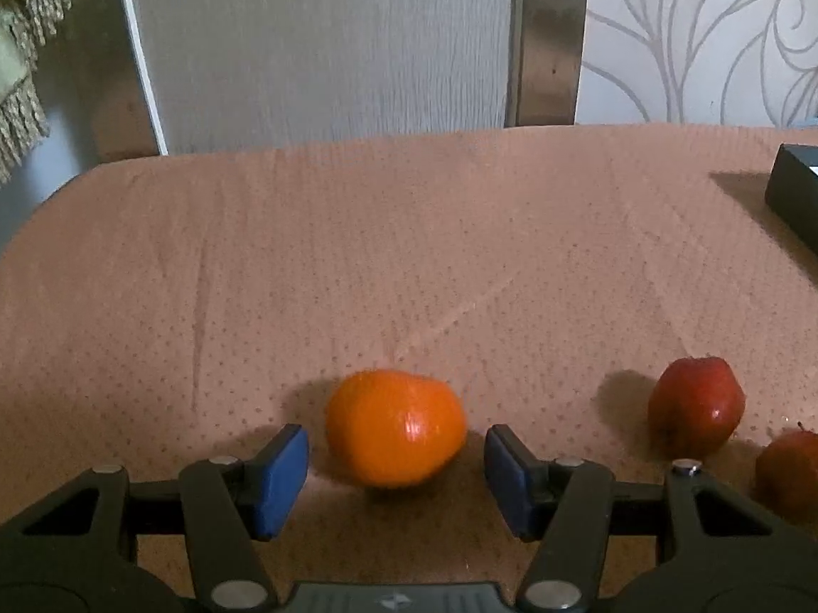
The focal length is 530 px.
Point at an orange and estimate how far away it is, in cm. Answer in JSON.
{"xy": [396, 426], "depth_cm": 14.2}
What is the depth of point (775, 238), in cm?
25.3
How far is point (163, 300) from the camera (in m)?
0.232
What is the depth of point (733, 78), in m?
0.458
